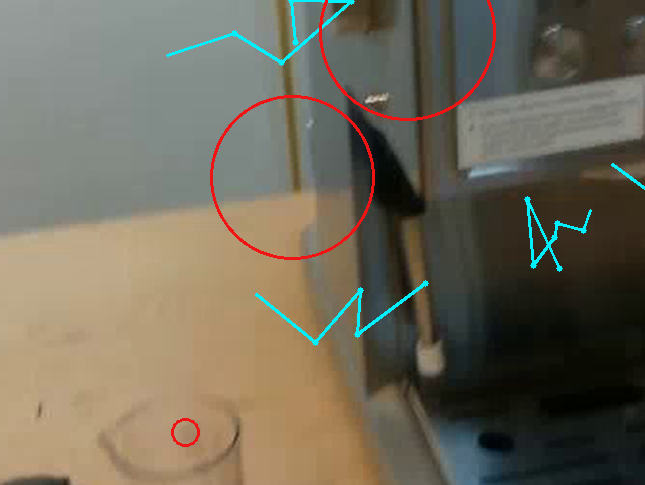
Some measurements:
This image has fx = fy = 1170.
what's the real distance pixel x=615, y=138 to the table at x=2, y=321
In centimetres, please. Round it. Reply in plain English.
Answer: In the real scene, pixel x=615, y=138 and the table at x=2, y=321 are separated by 47 cm, point to point.
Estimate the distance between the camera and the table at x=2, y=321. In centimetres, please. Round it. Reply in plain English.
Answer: From the look of it, the table at x=2, y=321 is 76 cm from the camera.
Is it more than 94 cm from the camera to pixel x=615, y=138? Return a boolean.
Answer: false
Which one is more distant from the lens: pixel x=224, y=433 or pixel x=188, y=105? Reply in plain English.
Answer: From the camera's viewpoint, the farther of pixel x=224, y=433 and pixel x=188, y=105 is pixel x=188, y=105.
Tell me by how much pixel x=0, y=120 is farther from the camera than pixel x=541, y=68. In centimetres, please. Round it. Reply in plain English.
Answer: Seen from the camera, pixel x=0, y=120 lies further off than pixel x=541, y=68 by about 85 cm.
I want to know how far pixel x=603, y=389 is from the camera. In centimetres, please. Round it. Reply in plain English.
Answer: Measured from the camera, pixel x=603, y=389 is 57 cm away.
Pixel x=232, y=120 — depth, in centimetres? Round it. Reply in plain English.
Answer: The distance between the lens and pixel x=232, y=120 is 129 cm.
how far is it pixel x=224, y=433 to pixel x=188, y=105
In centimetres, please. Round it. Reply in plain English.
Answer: Taking depth into account, pixel x=224, y=433 and pixel x=188, y=105 are 82 cm apart.
